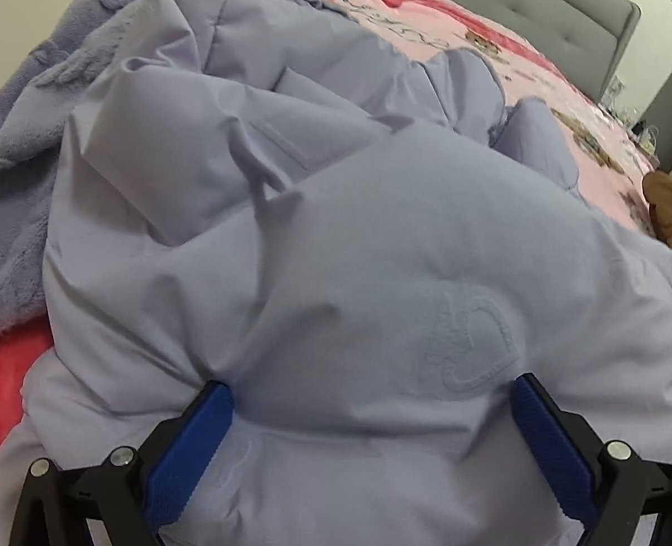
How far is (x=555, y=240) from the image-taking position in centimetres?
10.1

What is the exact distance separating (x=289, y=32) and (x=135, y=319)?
143 millimetres

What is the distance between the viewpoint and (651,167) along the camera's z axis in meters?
0.737

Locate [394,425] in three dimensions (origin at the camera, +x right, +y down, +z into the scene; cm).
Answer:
(1.6, 4.4, 9.3)

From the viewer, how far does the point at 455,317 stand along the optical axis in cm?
9.7

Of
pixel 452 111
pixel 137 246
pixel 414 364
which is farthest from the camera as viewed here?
pixel 452 111

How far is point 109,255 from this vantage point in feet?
0.370

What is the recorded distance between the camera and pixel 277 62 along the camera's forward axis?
5.46 inches

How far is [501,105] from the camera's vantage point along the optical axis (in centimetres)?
24.3

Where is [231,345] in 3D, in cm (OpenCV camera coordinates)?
(-3.1, 2.1, 9.8)

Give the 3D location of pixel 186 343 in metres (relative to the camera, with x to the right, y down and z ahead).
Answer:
(-0.047, 0.021, 0.098)

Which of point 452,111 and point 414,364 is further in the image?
point 452,111

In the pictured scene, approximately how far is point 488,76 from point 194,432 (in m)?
0.308

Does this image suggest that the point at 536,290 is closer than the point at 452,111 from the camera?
Yes

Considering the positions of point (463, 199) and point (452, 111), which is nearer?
point (463, 199)

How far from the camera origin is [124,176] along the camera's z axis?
0.113m

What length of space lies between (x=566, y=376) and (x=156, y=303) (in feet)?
0.456

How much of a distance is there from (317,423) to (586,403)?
0.313ft

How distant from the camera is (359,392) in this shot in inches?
3.65

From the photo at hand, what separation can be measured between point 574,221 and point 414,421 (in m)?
0.094

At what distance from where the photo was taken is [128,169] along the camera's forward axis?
0.111 meters

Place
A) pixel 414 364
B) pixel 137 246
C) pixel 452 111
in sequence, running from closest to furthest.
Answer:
pixel 414 364, pixel 137 246, pixel 452 111

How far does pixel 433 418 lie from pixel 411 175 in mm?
75
